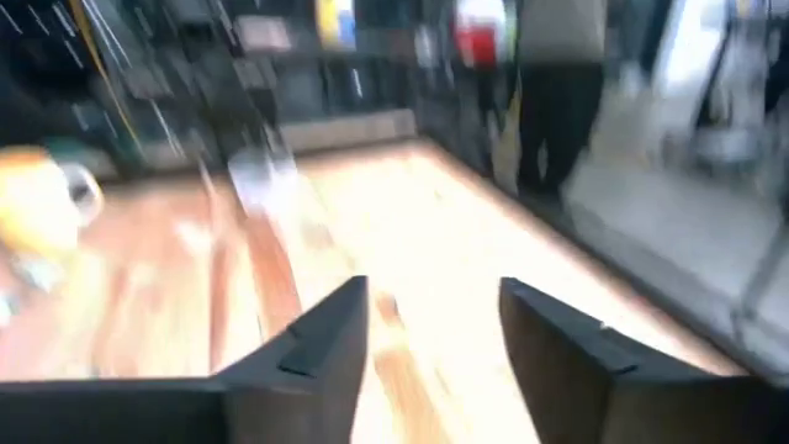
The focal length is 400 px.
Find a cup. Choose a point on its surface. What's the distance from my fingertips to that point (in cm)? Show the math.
Where the fingertips would meet: at (438, 291), depth ≈ 10.9 cm
Cup: at (44, 216), depth ≈ 46.9 cm
Ahead = object depth - fingertip depth = 46.9 - 10.9 = 36.0 cm
Right of the fingertips ≈ -43.1 cm
Down from the fingertips ≈ -2.7 cm
Total distance = sqrt(ahead^2 + right^2 + down^2) = sqrt(36.0^2 + (-43.1)^2 + (-2.7)^2) = 56.2 cm
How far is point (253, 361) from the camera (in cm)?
6.3
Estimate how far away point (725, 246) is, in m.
1.93
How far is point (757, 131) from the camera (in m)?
2.34
